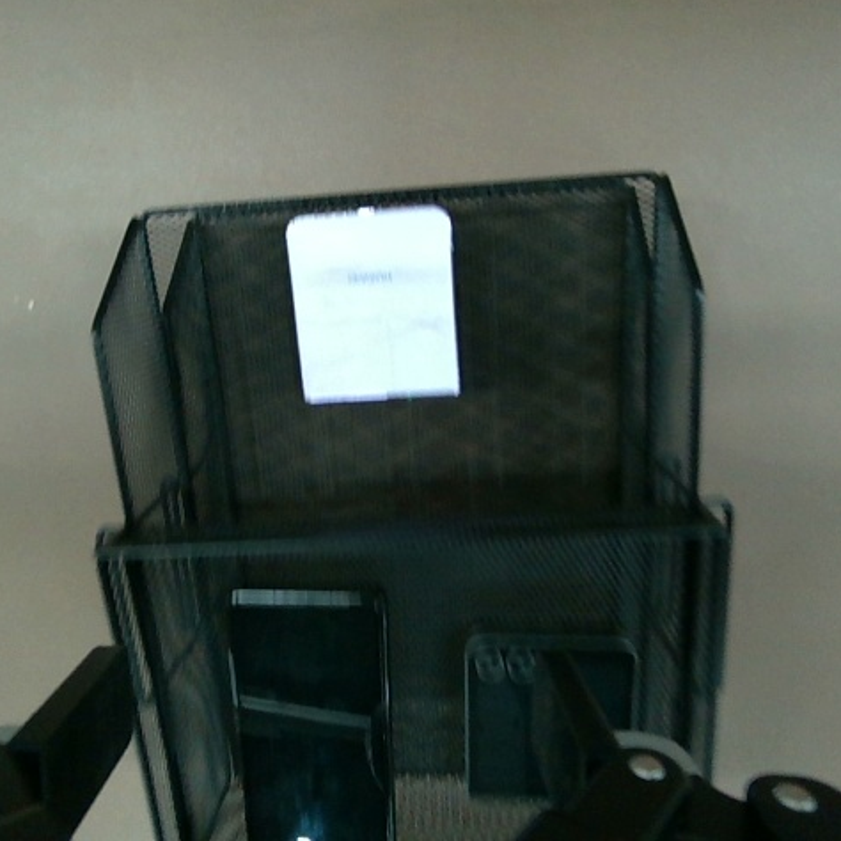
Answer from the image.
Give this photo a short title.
Phones in a black mesh organizer

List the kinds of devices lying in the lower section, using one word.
Phones

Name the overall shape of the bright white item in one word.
Rectangular

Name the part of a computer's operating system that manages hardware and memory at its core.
The kernel

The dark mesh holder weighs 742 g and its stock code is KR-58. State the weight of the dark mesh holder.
742 g

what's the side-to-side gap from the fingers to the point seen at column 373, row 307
0.7 cm right

